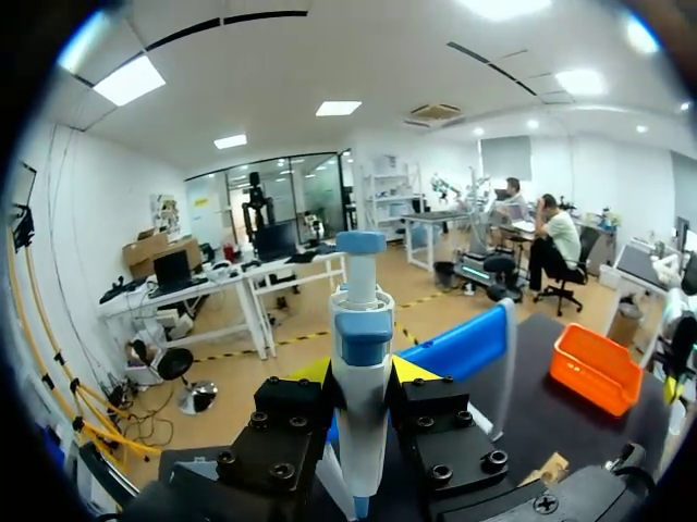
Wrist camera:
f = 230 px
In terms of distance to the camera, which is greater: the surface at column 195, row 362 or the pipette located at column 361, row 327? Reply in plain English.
From the camera's viewpoint, the farther of the surface at column 195, row 362 and the pipette located at column 361, row 327 is the surface at column 195, row 362.

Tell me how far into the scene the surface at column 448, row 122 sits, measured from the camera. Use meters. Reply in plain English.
In camera coordinates, the surface at column 448, row 122 has a depth of 3.76 meters.

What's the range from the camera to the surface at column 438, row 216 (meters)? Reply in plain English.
Relative to the camera, the surface at column 438, row 216 sits at a depth of 3.04 meters.

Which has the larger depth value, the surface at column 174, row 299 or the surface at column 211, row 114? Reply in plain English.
Given the surface at column 174, row 299 and the surface at column 211, row 114, the farther one from the lens is the surface at column 211, row 114.

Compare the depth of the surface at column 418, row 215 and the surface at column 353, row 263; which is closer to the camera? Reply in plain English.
The surface at column 418, row 215 and the surface at column 353, row 263 differ in depth, and the closer of them is the surface at column 353, row 263.

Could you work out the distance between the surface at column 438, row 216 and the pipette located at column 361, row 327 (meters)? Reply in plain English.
The real-world distance between the surface at column 438, row 216 and the pipette located at column 361, row 327 is approximately 3.25 meters.

